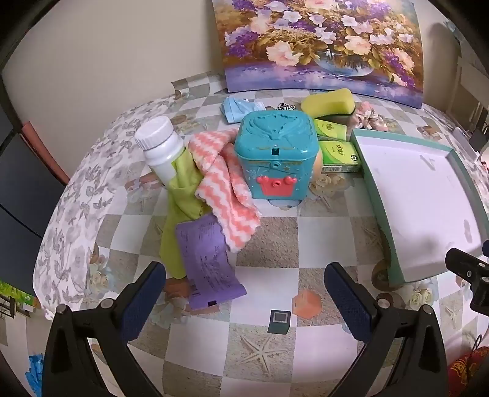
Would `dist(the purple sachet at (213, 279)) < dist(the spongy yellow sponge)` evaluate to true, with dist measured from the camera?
Yes.

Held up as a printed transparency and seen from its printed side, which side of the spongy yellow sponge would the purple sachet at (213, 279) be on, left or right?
Left.

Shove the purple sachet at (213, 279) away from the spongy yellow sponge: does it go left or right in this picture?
Left.

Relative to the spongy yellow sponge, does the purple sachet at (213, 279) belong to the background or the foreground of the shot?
The foreground.

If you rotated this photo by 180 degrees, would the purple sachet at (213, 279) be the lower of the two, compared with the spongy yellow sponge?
No.

